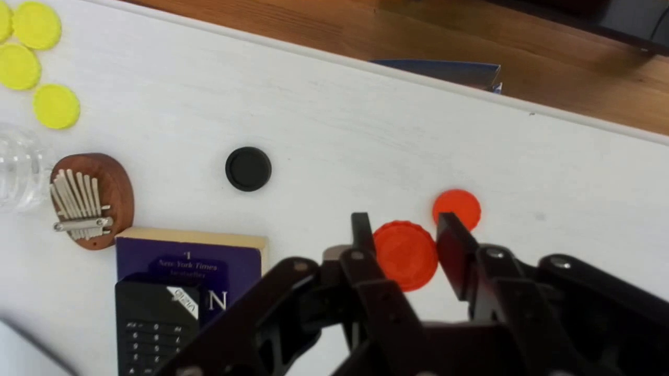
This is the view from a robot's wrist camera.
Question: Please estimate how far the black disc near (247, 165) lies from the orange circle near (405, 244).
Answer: about 13.9 centimetres

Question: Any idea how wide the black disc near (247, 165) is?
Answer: about 3.1 centimetres

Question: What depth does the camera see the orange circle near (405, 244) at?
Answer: about 16.8 centimetres

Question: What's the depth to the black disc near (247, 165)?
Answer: about 26.4 centimetres

